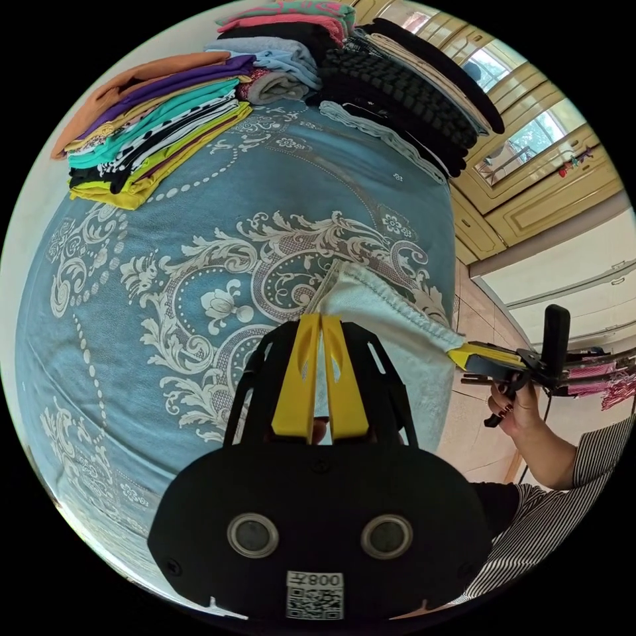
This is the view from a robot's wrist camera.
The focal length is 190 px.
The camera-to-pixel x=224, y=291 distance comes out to 21.0 centimeters.
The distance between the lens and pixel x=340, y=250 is 26.2 centimeters.
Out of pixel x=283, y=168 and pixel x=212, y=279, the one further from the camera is pixel x=283, y=168.
